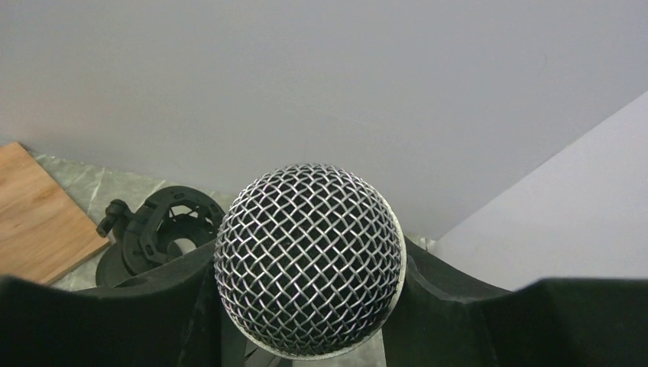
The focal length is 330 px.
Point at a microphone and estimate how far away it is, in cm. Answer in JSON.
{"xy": [311, 258], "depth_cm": 8.0}
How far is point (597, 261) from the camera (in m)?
0.357
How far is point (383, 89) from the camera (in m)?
0.380
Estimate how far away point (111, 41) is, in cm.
35.4
